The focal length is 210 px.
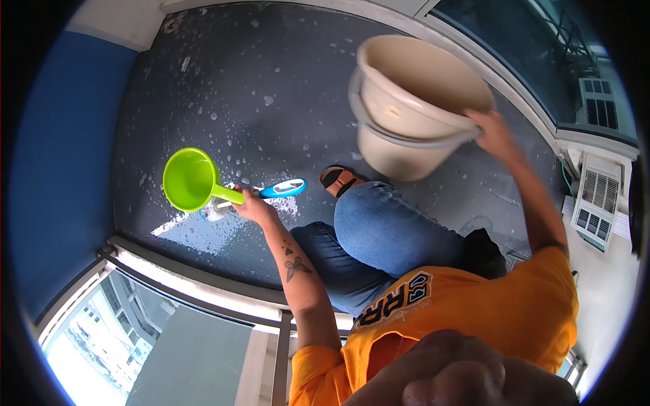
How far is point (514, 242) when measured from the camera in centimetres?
90.2

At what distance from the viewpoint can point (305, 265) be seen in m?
0.420

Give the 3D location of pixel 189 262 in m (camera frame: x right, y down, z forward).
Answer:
(-0.634, 0.252, 0.787)

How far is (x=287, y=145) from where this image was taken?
0.680m

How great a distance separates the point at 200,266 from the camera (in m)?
0.791

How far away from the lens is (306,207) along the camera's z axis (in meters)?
0.740

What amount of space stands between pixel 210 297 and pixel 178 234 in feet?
1.038

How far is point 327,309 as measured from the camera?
1.278 feet

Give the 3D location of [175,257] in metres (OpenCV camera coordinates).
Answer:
(-0.726, 0.239, 0.788)

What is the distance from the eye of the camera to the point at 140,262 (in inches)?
25.06

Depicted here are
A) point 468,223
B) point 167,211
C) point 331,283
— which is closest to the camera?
point 331,283

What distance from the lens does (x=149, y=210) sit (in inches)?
27.67

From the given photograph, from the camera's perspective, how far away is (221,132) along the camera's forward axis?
25.35 inches

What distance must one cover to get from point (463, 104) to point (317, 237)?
0.493 metres

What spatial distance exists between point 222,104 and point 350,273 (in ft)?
2.286

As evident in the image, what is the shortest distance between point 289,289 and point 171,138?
742mm

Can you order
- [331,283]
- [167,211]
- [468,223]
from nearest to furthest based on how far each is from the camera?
[331,283]
[167,211]
[468,223]

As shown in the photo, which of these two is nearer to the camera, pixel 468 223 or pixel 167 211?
pixel 167 211

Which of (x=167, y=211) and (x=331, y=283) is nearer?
(x=331, y=283)

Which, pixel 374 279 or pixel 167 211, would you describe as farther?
pixel 167 211

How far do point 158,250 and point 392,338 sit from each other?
1079mm

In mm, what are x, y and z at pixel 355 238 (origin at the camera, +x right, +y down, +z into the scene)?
(40, 43, 289)

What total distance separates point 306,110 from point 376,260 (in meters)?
0.555
